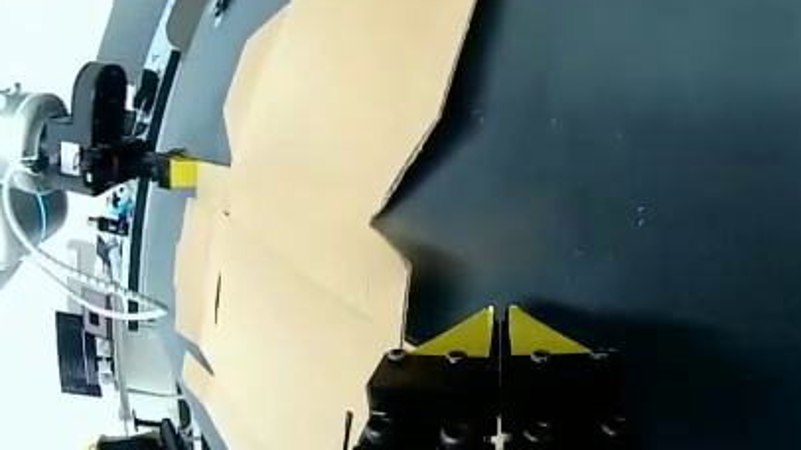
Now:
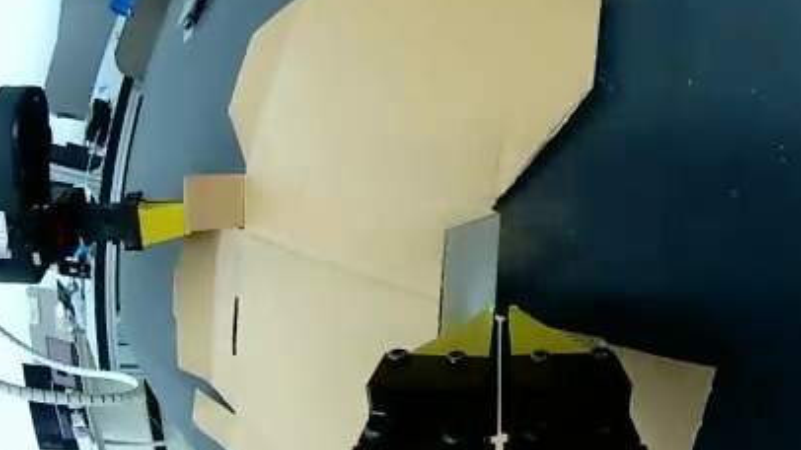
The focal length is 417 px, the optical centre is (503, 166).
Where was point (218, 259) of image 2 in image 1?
[210, 235]
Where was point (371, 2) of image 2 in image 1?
[329, 18]
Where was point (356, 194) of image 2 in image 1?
[294, 198]
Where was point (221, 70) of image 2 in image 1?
[231, 64]
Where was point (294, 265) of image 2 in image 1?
[255, 252]
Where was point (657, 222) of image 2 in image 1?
[494, 272]
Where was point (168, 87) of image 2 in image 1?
[196, 72]
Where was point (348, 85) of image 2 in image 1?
[301, 97]
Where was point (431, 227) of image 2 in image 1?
[338, 234]
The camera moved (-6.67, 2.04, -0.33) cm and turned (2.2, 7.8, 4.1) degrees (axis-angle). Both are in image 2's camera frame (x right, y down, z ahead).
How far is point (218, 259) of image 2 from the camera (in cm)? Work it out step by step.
In image 1: (210, 235)
Lens distortion: too large to triangulate
Estimated depth ≈ 25.2 cm
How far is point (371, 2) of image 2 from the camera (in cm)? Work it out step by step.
In image 1: (329, 18)
Lens distortion: too large to triangulate
Estimated depth ≈ 21.7 cm
